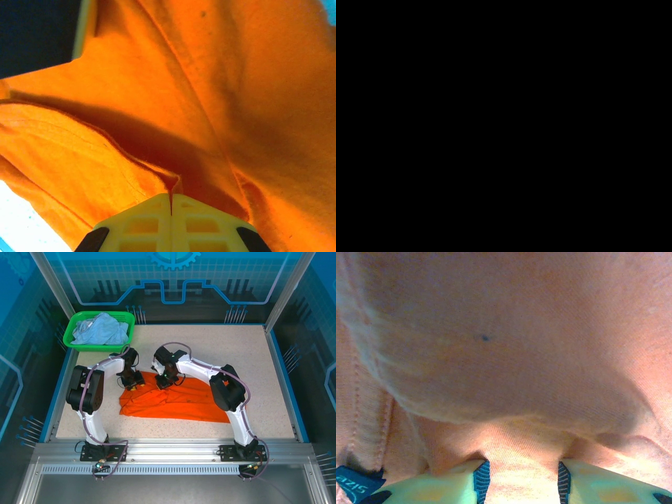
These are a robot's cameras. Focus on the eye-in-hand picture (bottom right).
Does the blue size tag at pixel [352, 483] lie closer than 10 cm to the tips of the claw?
yes
